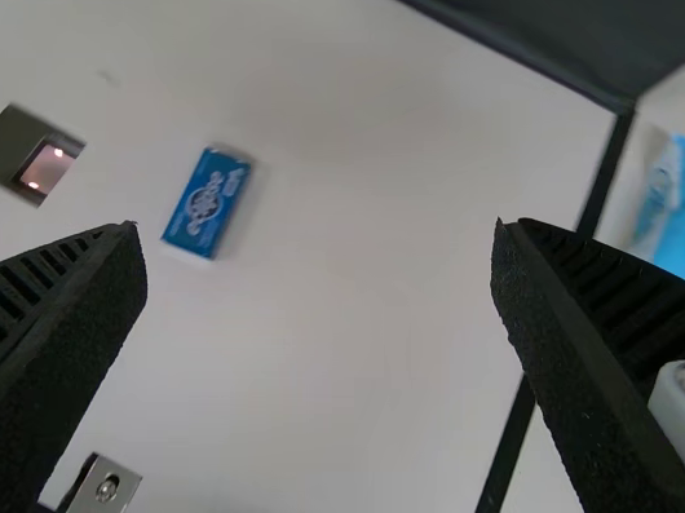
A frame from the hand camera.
Prompt: How much does the whole blue box measure along its longest side in inches?
Response: around 3 inches

Prompt: would the whole blue box be more than 3 inches across
Return a boolean.
Response: false

